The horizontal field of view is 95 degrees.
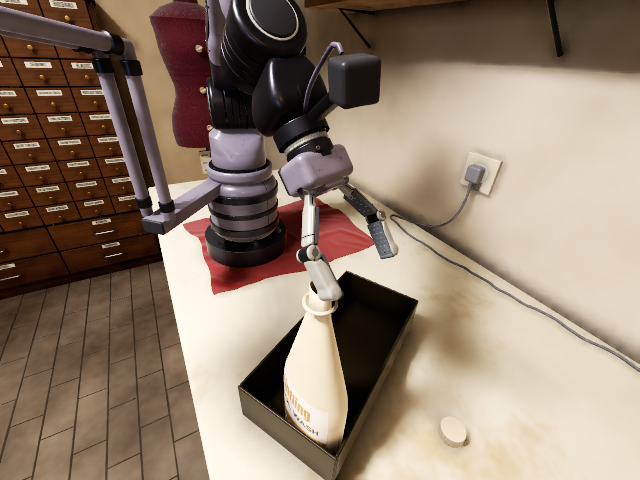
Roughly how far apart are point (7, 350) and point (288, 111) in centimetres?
202.0

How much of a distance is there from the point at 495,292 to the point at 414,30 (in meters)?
0.70

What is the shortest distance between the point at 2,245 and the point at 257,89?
210.0 centimetres

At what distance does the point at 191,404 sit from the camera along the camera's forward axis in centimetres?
125.8

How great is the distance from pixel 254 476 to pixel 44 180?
1855 millimetres

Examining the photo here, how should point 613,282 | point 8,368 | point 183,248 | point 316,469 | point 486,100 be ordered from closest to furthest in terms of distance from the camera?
point 316,469, point 613,282, point 486,100, point 183,248, point 8,368

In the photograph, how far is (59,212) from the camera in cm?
161.2

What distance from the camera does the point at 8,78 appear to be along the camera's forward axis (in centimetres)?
128.3

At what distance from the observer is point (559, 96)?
21.86 inches

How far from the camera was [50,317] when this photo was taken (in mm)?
1610

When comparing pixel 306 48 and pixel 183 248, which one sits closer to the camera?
pixel 183 248

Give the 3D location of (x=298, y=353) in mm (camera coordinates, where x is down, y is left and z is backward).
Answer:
(119, 23, -310)

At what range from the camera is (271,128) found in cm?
23.7

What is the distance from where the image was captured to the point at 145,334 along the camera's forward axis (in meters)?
1.55

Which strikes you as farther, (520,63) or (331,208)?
(331,208)

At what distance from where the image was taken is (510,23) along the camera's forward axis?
59.6 centimetres

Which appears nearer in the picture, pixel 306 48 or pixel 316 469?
pixel 316 469

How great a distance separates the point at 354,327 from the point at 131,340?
144.2cm

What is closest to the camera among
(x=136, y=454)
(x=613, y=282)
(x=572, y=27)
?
(x=572, y=27)

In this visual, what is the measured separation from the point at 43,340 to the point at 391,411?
1.84 metres

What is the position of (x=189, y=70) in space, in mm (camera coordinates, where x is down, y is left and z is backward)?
(-839, 646, -1466)

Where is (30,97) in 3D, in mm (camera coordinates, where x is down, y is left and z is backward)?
(-647, 1315, -1344)

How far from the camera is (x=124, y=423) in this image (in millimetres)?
1184
